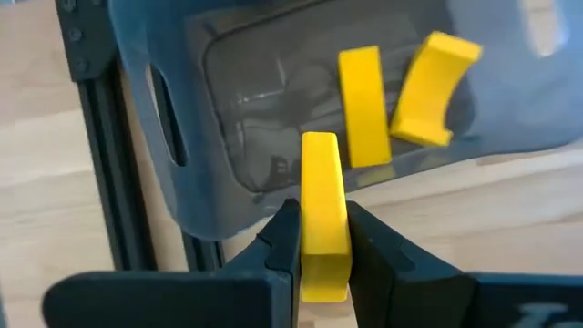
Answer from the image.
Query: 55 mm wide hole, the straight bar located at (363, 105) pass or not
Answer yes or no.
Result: Yes
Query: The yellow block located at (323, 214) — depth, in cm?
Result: 9.0 cm
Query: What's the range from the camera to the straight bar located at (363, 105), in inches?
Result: 7.5 in
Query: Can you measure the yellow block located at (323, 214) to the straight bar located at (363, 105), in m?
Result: 0.121 m
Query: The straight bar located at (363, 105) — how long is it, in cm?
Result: 7.6 cm
